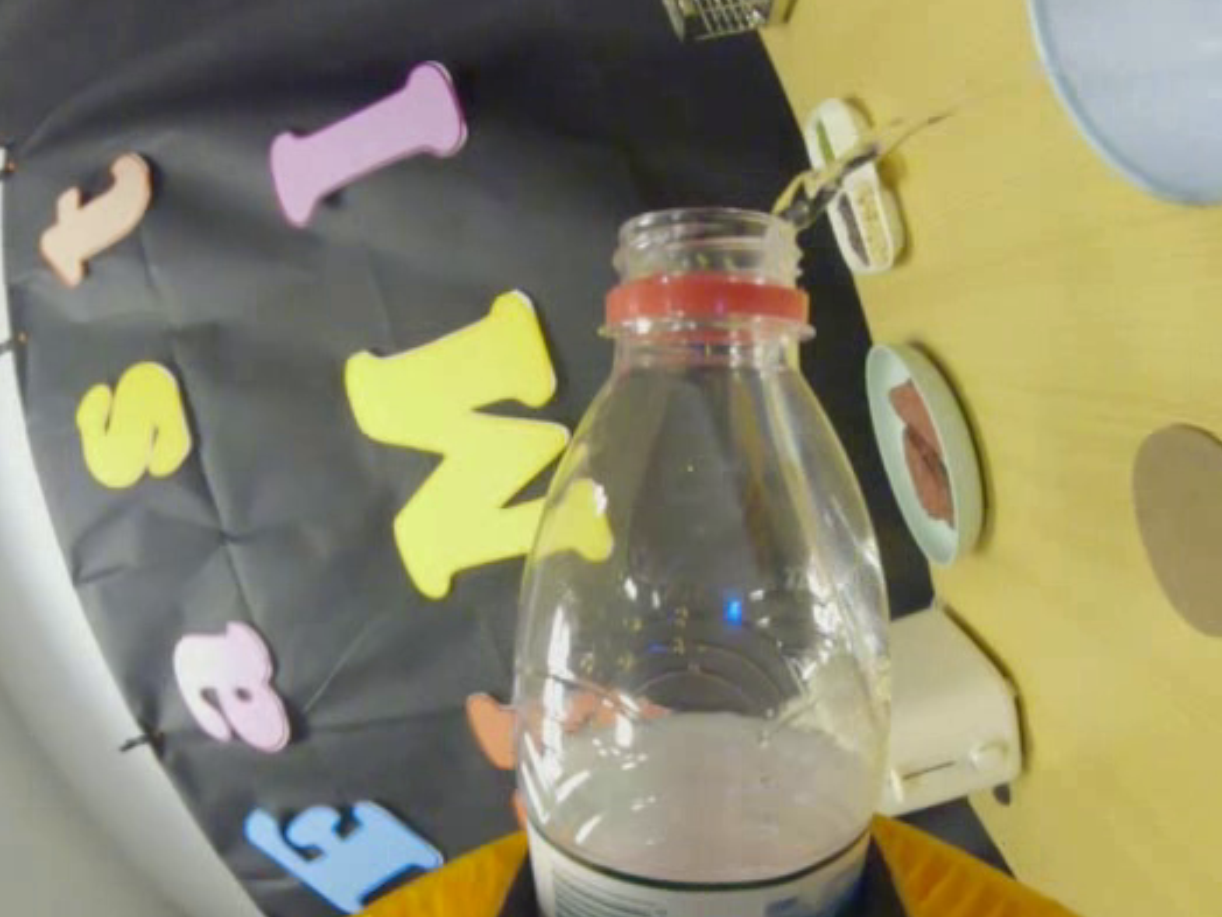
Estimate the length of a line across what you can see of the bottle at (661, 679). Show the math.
Real size ~ 5.4 cm
Edges: (516, 679), (887, 679)
Apparent size = 887 - 516 = 371 px
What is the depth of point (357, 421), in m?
0.924
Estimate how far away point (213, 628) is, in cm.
106.7
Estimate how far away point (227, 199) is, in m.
0.866
